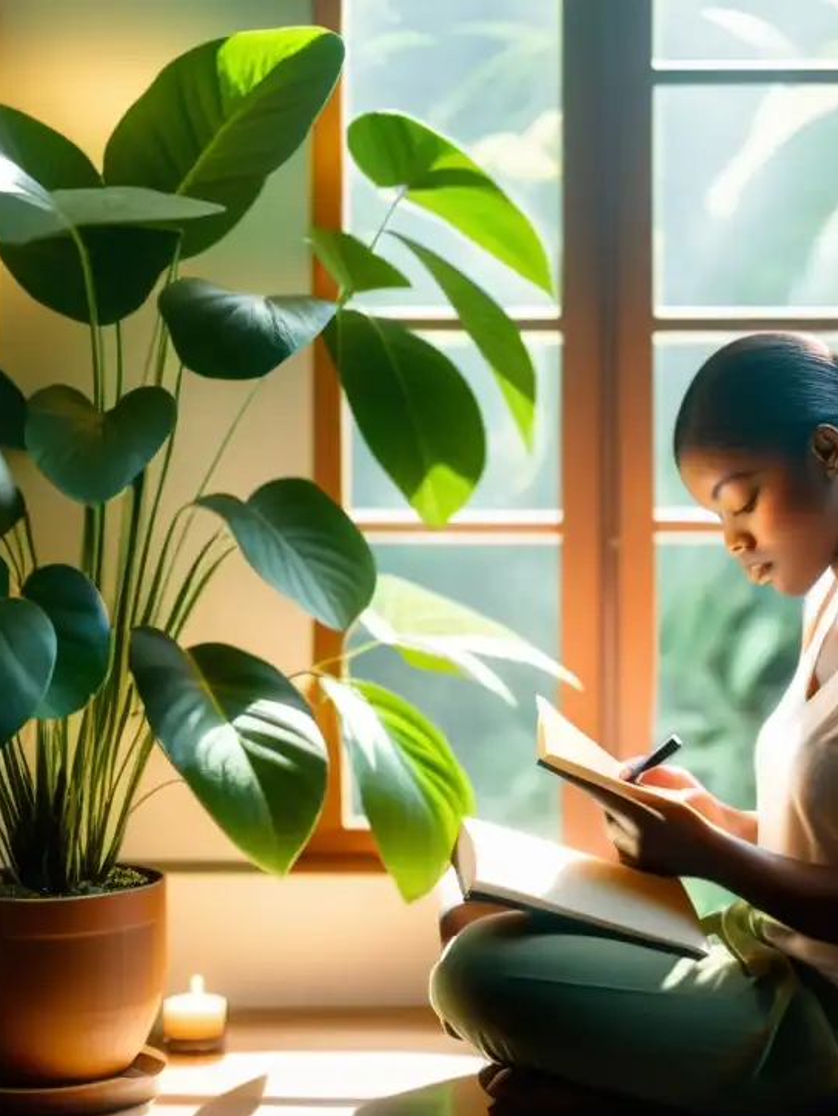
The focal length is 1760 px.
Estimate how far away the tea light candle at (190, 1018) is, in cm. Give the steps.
Edge pixels: (196, 973), (196, 1053)
Physical size ~ 10.7 cm
Size in the image = 1053 - 973 = 80 px
Distance from the camera = focal length * physical size / size in the image = 1760 * 10.7 / 80 = 235.4 cm
